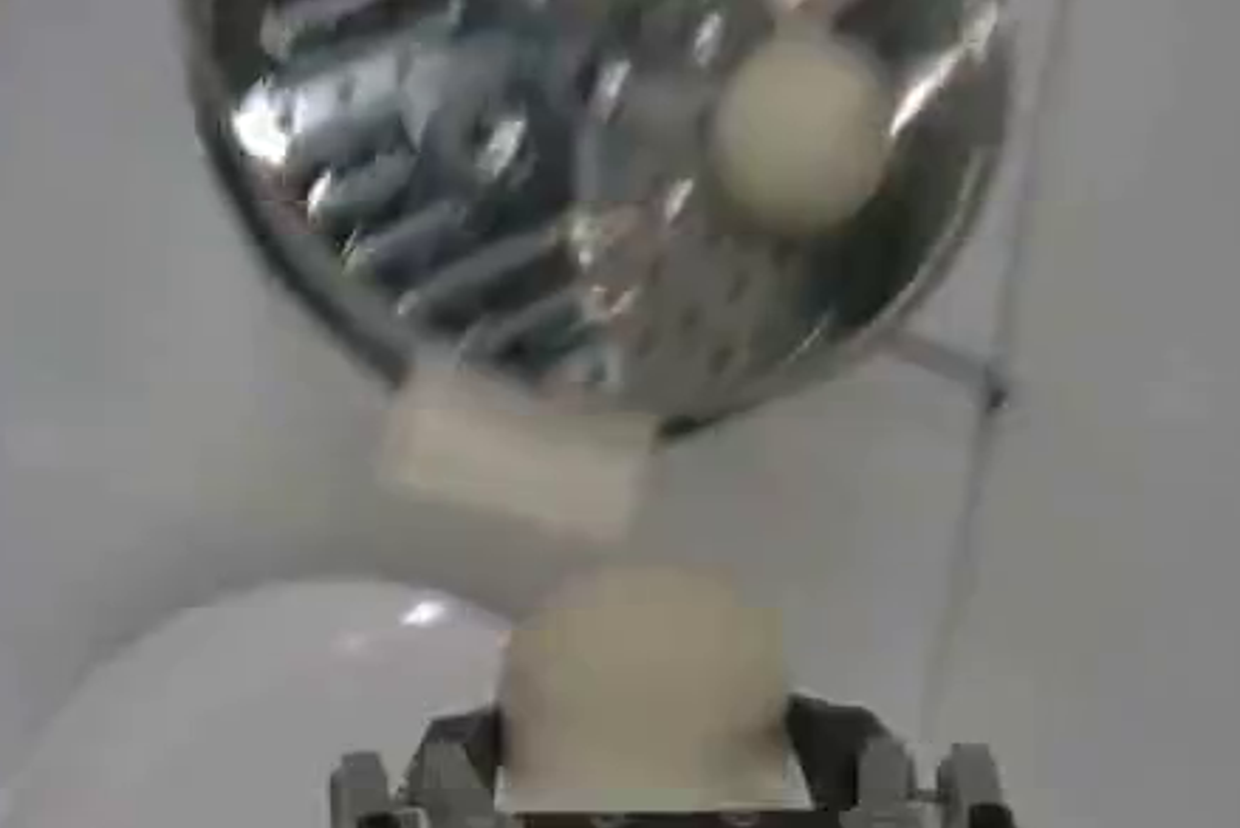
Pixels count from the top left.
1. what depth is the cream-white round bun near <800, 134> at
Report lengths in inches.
14.1 inches
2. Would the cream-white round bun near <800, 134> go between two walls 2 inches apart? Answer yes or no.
no
